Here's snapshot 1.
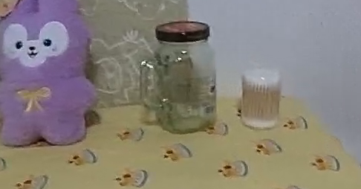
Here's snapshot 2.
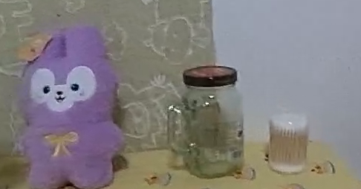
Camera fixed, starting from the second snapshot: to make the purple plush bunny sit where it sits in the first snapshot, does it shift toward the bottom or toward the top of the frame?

toward the top

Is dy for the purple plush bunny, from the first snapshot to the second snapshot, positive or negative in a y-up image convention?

negative

